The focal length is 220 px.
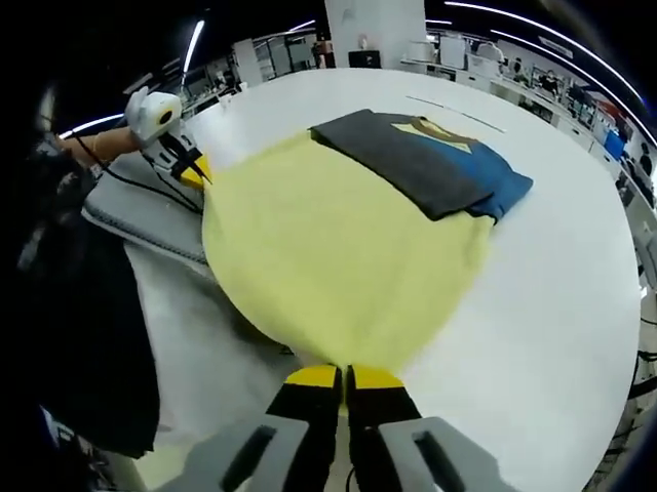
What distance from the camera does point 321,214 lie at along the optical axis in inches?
7.91

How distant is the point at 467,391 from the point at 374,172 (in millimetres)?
234

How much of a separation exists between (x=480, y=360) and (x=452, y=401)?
0.122ft

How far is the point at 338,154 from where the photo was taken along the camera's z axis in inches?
10.27

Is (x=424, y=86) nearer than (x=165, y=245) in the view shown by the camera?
No

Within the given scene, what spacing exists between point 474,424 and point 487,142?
1.384 feet

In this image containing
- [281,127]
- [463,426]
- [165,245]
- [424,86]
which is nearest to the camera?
[463,426]

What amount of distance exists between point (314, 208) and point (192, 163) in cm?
21.5

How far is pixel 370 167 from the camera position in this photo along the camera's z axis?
0.24m

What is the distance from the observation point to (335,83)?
628mm

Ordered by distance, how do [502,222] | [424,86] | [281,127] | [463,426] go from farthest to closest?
[424,86] > [281,127] > [502,222] > [463,426]

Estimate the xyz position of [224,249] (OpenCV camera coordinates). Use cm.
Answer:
(-10.0, -1.1, 16.9)

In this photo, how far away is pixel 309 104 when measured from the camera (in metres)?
0.48

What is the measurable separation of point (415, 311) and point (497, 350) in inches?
3.12

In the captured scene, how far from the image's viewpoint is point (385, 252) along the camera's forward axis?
0.17 meters

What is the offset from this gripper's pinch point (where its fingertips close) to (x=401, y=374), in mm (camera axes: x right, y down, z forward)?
(34, 26, 10)

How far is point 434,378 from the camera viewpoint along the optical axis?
5.14 inches

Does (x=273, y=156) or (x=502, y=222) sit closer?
(x=502, y=222)

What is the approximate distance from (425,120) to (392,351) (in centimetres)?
40.0

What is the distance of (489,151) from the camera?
251mm

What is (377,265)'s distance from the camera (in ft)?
0.54

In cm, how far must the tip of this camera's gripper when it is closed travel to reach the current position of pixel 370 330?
1.5

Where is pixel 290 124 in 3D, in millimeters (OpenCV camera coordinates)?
(-110, -308, 403)

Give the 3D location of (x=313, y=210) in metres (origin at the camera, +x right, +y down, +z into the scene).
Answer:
(-0.025, -0.050, 0.205)

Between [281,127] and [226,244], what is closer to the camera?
[226,244]

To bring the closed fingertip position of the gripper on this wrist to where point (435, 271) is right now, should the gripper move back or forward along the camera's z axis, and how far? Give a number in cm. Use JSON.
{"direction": "forward", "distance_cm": 2.8}

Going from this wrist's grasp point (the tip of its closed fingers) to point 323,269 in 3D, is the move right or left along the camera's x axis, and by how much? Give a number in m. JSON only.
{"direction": "left", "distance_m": 0.023}
